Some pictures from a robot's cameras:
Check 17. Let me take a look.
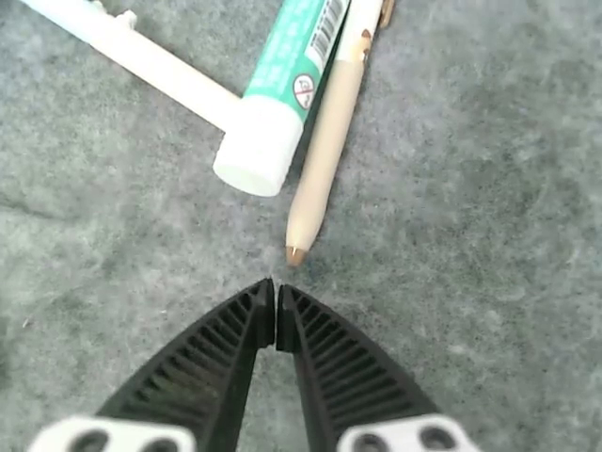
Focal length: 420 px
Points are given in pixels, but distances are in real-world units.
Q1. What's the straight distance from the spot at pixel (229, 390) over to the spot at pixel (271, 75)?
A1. ~3.3 inches

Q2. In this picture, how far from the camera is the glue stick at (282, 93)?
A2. ~4.7 inches

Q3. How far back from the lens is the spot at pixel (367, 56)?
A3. ~5.6 inches

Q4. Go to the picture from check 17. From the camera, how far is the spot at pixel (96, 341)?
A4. ~5.3 inches

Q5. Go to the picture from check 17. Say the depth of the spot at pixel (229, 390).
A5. ~3.5 inches

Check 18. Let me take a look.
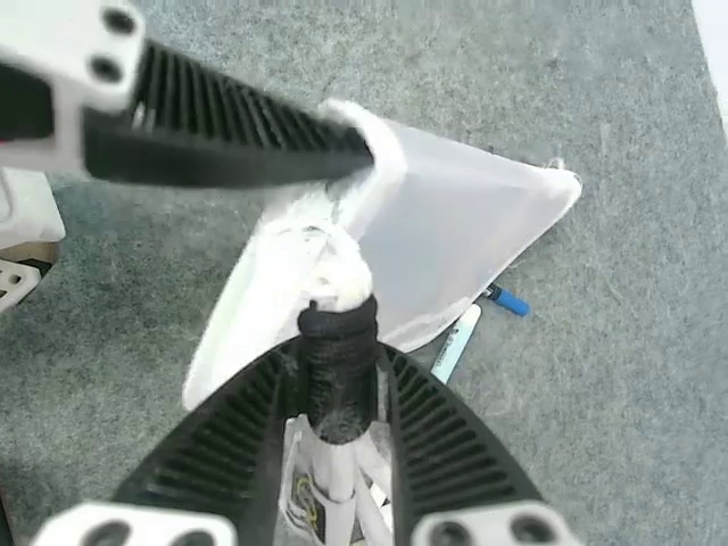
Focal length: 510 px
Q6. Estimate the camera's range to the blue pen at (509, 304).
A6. ~14.0 inches

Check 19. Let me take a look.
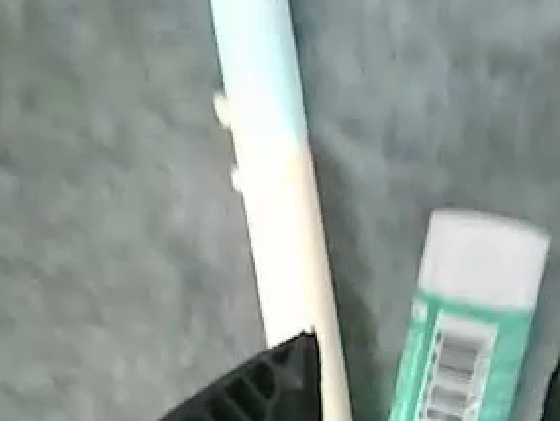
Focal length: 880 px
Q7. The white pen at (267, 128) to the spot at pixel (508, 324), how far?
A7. ~2.0 inches

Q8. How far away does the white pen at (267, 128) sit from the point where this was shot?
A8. ~5.7 inches

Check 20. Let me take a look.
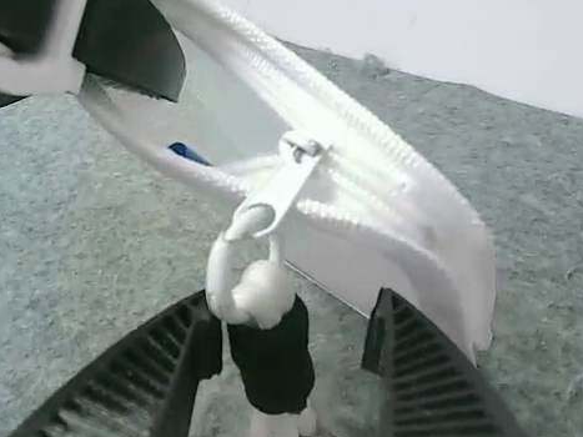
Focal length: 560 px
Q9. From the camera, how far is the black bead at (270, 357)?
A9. ~5.0 inches

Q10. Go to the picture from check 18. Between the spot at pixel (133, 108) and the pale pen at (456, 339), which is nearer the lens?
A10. the spot at pixel (133, 108)

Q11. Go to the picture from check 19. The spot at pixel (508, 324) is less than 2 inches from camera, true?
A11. nope

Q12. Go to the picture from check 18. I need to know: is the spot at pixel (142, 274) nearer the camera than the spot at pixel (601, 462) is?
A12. yep

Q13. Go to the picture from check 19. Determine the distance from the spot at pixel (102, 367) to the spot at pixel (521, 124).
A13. ~3.4 inches

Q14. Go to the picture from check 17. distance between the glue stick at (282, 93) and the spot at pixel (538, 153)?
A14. ~3.4 inches

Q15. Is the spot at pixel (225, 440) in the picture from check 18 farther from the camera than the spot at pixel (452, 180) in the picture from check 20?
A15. nope

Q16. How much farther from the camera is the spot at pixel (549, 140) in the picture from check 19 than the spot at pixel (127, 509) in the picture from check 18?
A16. 2.8 inches

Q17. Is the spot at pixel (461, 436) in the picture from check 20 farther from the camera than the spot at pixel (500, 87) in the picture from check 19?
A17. nope

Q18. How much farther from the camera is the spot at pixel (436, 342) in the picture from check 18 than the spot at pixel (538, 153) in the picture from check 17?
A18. 7.8 inches

